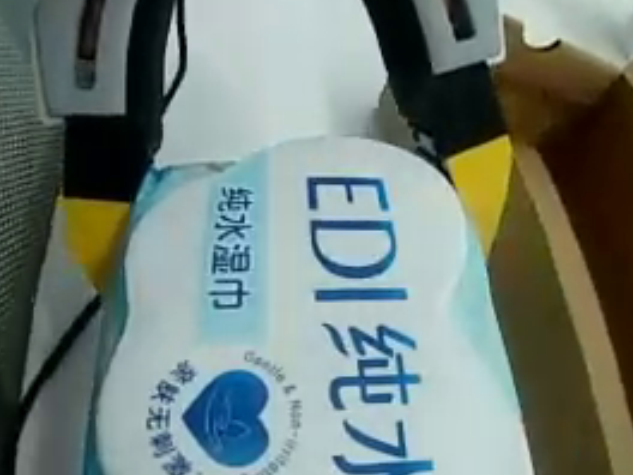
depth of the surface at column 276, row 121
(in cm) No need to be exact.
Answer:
Roughly 28 cm
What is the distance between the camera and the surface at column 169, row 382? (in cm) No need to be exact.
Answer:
Roughly 8 cm
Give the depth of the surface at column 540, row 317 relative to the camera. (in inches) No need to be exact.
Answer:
Roughly 6 in
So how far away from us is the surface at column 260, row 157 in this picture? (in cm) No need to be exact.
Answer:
Roughly 12 cm
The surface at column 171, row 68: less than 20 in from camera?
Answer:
Yep
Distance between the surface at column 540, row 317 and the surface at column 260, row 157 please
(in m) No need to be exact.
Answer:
Roughly 0.10 m
